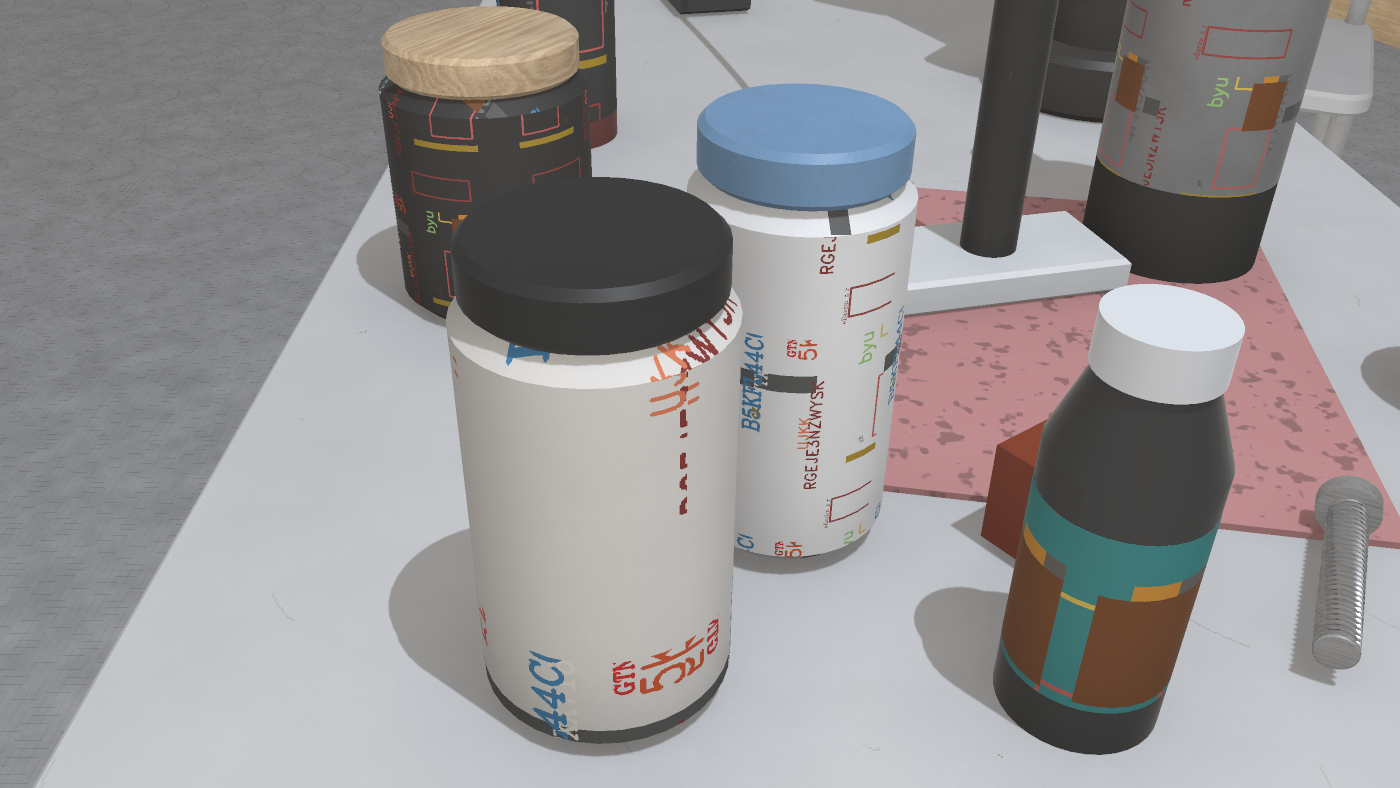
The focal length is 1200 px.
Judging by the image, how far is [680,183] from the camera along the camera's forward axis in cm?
60.8

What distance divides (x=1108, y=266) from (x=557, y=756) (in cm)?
32.1

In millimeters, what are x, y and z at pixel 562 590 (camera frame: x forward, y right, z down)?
(269, -31, 44)

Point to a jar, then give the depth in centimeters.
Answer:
(599, 449), 24.7 centimeters

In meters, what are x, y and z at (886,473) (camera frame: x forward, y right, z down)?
(0.397, 0.062, 0.026)

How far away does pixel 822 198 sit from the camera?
0.962 ft

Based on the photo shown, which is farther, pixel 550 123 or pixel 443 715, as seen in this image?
pixel 550 123

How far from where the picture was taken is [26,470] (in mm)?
1621

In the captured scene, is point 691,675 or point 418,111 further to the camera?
point 418,111

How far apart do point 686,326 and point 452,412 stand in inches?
8.07

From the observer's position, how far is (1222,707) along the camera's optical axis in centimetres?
31.6

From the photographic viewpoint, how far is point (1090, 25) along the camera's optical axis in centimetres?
68.7

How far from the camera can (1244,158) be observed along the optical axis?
48.6 centimetres

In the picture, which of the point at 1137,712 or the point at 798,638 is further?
the point at 798,638

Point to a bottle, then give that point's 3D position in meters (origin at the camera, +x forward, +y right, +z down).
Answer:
[1120, 522], at (0.264, 0.093, 0.028)

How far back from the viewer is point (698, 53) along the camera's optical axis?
793 mm

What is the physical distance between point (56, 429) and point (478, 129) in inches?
60.25

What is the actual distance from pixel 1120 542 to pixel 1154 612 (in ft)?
0.08

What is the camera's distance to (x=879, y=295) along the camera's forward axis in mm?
313
